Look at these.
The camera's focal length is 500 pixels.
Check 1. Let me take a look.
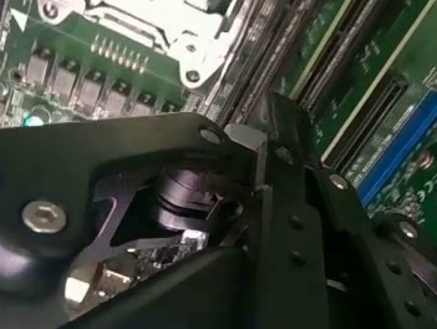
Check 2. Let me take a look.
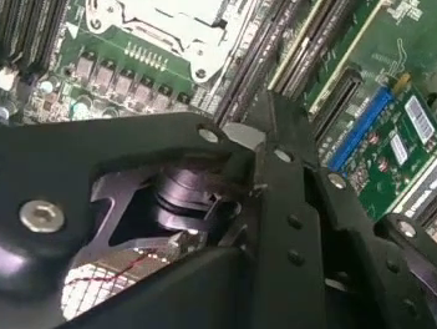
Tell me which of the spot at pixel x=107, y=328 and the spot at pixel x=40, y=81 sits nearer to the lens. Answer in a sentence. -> The spot at pixel x=107, y=328 is closer.
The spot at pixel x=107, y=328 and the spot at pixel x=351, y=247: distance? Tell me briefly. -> Best guess: 5.5 centimeters.
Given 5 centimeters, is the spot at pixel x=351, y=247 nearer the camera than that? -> No
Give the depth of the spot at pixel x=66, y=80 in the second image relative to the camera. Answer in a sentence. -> The spot at pixel x=66, y=80 in the second image sits about 26.0 centimeters away.
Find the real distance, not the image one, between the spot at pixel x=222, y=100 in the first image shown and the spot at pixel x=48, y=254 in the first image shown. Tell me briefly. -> approx 13.0 centimeters
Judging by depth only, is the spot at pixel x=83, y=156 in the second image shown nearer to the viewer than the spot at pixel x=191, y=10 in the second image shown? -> Yes
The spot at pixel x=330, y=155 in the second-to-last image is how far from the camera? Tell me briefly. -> Looks like 19.9 centimeters.
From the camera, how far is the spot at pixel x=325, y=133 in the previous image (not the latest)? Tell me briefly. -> About 19.1 centimeters from the camera.
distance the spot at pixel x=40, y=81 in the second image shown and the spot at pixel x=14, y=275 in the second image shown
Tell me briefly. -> Best guess: 20.5 centimeters.
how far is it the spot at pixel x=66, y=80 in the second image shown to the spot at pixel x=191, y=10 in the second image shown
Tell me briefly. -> Somewhere around 7.9 centimeters.
